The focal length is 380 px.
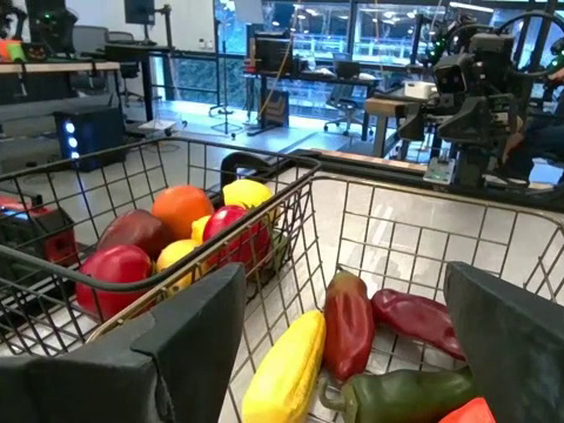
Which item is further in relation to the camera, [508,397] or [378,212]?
[378,212]

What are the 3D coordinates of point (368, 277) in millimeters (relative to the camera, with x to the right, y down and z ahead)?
(105, 80, 453)

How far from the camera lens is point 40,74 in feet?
10.50

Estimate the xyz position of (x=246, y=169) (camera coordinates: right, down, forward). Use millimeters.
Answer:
(-70, -84, 774)

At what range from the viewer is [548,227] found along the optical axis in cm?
58.9

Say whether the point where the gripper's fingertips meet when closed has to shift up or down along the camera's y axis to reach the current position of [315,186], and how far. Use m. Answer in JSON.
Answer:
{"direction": "up", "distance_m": 0.069}

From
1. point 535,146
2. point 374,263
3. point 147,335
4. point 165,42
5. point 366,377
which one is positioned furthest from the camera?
point 165,42

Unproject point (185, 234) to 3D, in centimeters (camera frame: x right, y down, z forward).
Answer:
(-10.8, 2.6, 43.8)

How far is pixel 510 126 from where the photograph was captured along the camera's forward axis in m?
0.50

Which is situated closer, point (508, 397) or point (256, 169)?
point (508, 397)

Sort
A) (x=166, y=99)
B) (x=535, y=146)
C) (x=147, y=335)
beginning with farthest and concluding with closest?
(x=166, y=99) > (x=535, y=146) > (x=147, y=335)

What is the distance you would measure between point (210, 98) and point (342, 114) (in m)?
1.89

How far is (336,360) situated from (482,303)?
23.1 cm

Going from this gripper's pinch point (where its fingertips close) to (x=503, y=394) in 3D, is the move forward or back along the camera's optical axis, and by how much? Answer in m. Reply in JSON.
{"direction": "back", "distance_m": 0.033}

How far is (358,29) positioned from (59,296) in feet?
15.64

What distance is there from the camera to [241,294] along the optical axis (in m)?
0.10

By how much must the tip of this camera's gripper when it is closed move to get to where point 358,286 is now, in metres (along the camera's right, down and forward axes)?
(0.054, 0.050, 0.244)

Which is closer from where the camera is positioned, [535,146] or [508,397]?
[508,397]

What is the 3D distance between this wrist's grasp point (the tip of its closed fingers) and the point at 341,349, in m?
0.21

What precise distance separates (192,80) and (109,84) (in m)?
1.95

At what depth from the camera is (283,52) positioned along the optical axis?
14.409 feet

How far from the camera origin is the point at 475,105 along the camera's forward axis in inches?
19.59

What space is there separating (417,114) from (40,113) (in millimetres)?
3443

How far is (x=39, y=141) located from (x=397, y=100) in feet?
9.70

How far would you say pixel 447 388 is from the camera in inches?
9.75

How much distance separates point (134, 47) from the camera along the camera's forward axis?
397.0cm

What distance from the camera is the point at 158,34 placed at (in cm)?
466.3
